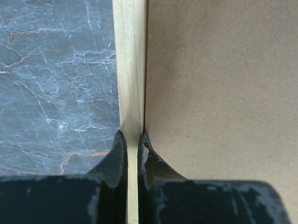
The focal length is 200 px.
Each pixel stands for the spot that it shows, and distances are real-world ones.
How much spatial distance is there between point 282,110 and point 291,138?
2.7cm

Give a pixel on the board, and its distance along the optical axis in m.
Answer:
(239, 93), 0.130 m

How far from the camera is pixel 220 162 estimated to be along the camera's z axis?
169 millimetres

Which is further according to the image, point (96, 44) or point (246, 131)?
point (246, 131)

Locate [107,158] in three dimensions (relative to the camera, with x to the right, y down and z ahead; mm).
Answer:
(-20, 22, 94)

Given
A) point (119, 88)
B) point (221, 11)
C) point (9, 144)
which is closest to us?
point (221, 11)

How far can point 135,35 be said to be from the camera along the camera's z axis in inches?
4.28

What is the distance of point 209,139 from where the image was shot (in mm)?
155

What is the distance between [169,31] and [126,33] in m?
0.024

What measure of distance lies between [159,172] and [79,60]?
90 mm

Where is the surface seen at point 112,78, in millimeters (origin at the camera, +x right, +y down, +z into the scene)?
(-24, -22, 134)

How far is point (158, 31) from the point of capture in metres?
0.113

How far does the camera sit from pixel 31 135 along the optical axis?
0.178 meters

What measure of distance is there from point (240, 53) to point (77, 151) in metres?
0.152

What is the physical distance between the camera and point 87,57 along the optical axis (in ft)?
0.414

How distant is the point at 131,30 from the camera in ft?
0.354

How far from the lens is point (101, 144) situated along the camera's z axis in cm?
17.4

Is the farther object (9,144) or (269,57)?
(9,144)
